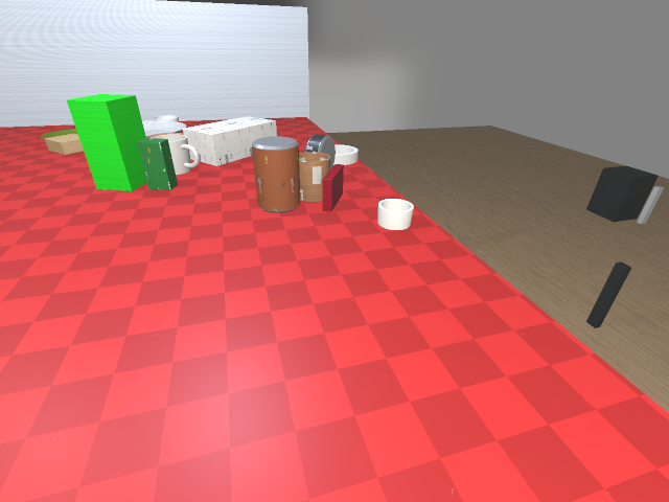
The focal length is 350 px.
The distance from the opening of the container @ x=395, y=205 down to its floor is 1in.
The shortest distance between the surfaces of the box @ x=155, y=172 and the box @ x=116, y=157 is 1in.
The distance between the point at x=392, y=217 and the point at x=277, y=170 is 8in.
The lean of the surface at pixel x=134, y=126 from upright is 0 deg.
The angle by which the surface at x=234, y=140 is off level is 90 deg.
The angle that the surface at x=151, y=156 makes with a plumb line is 0 deg.
